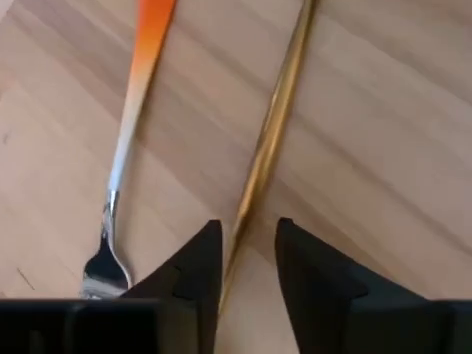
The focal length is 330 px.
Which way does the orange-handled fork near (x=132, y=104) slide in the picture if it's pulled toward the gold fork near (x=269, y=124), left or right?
right
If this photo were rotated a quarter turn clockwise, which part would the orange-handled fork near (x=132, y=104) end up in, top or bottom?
top
